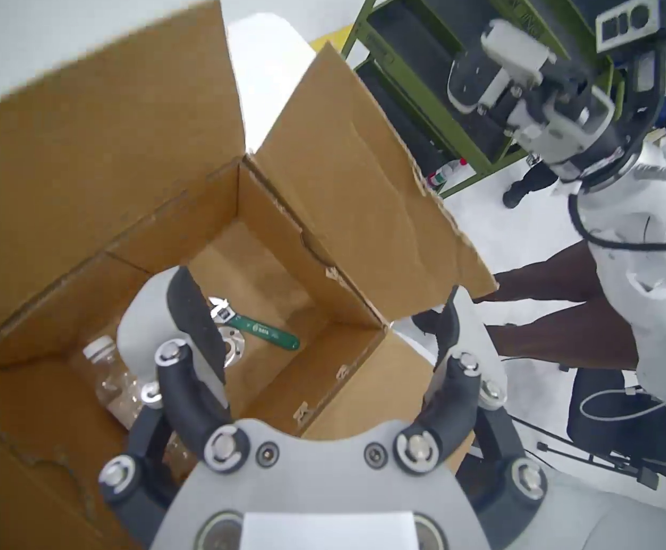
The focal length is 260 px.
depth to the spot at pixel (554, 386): 1602 mm.
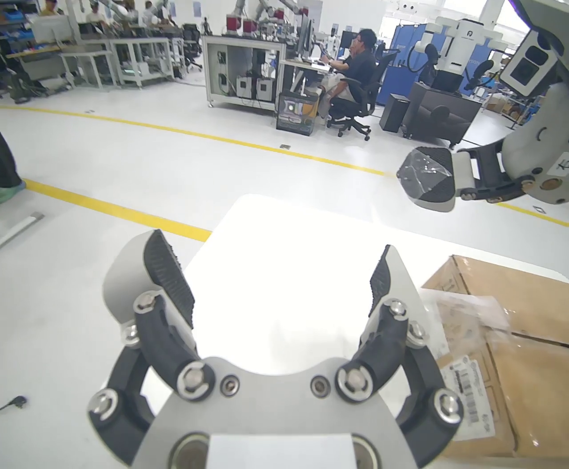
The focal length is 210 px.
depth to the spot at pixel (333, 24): 4393 mm.
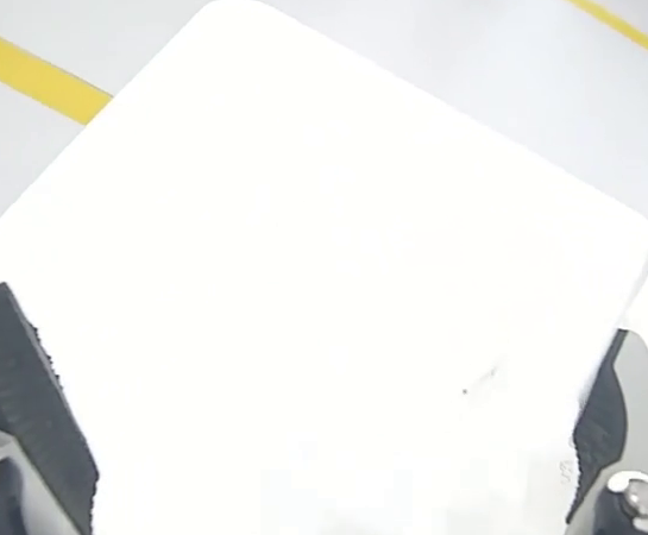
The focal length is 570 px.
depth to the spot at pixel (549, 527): 358 mm.
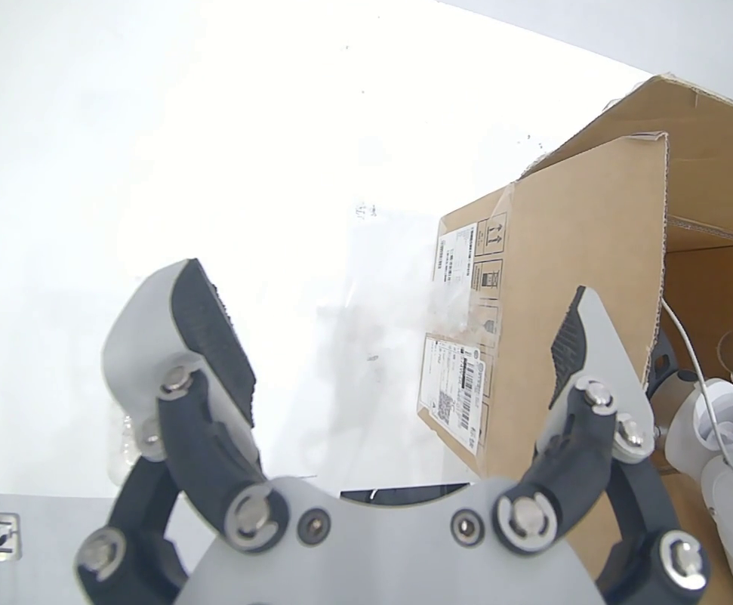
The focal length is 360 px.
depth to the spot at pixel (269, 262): 390 mm.
